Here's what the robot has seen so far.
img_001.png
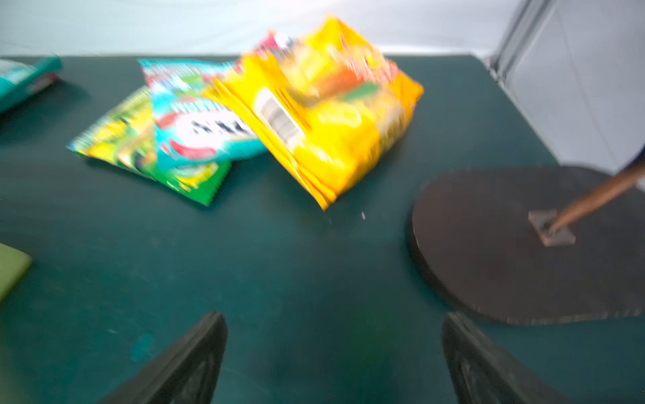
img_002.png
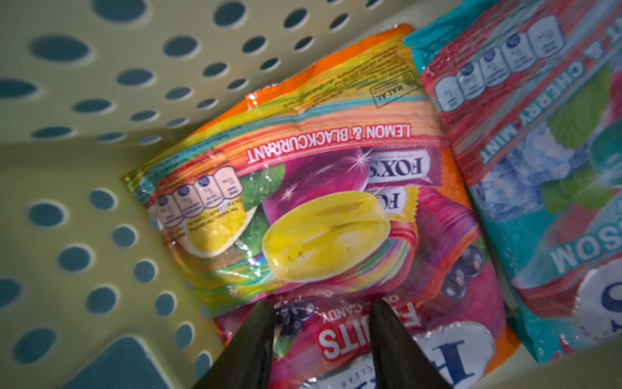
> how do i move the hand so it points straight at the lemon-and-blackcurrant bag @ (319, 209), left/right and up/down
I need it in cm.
0.0cm to the right and 4.0cm up should do it.
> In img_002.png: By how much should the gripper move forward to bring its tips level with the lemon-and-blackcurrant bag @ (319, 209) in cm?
1.7cm in the pointing direction.
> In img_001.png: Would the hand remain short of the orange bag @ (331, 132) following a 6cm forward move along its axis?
Yes
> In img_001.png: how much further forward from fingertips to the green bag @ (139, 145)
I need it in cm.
Close to 16.2cm.
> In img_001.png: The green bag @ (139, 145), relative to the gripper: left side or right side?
The answer is left.
